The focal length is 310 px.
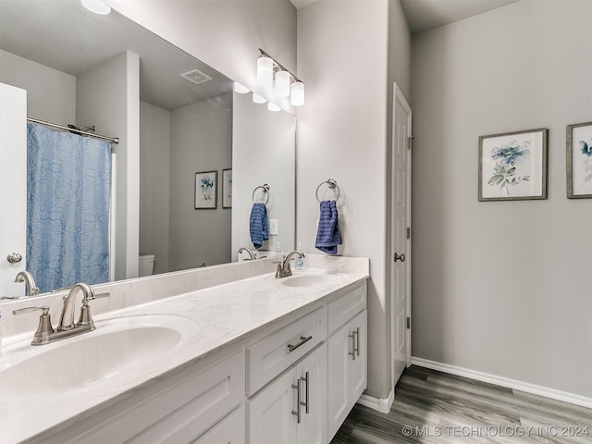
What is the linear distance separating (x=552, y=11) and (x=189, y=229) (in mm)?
2730

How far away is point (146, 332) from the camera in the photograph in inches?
38.3

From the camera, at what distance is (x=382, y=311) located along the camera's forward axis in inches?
76.5

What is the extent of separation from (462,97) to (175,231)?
232 centimetres

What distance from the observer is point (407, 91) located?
2438mm

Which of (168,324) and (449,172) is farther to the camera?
(449,172)

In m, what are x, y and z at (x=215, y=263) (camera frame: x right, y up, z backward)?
(-0.42, -0.22, -1.62)

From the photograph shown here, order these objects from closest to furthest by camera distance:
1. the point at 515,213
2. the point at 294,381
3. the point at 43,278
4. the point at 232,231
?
1. the point at 43,278
2. the point at 294,381
3. the point at 232,231
4. the point at 515,213

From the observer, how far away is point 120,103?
119 cm

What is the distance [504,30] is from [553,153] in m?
0.97

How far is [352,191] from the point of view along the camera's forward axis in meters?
2.03

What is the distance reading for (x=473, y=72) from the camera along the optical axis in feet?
7.72

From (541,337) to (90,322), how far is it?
104 inches

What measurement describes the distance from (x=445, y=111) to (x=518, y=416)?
2142 millimetres

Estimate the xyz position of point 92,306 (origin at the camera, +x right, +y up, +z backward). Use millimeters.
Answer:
(-695, -290, -1057)

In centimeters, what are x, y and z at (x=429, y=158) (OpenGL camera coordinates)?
(108, 51, -250)

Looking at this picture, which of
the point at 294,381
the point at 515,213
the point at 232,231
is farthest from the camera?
the point at 515,213

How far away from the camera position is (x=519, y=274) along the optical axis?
2188mm

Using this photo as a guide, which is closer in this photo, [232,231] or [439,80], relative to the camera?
[232,231]

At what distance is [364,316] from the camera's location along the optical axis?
1.92 m

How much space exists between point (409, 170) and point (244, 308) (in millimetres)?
1856

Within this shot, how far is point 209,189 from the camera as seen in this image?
159 cm
